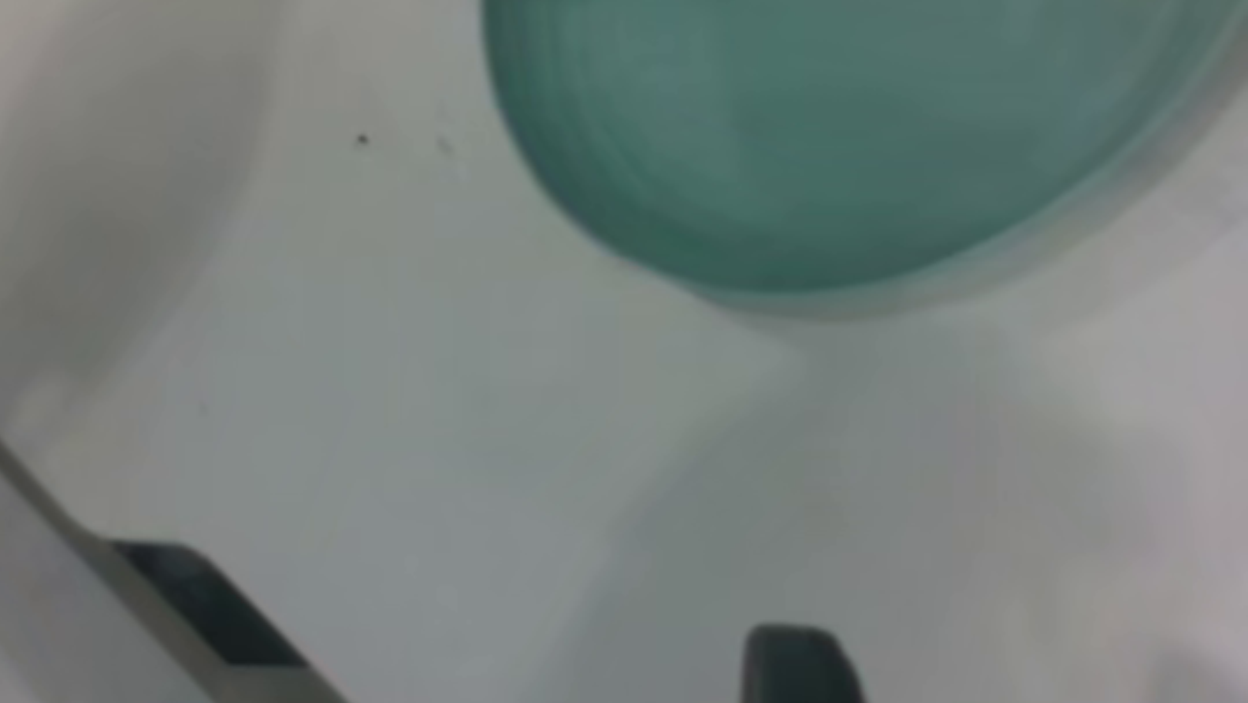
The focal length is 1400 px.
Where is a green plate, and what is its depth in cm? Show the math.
Location: (810, 49)
Opposite edges: (491, 53), (1212, 53)
Size in pixels = 1212 - 491 = 721 px
Physical size: about 17.4 cm
Depth = focal length * physical size / size in pixels = 1400 * 17.4 / 721 = 33.8 cm
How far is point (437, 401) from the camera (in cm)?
40.0
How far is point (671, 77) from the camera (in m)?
0.37
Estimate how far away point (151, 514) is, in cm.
45.3
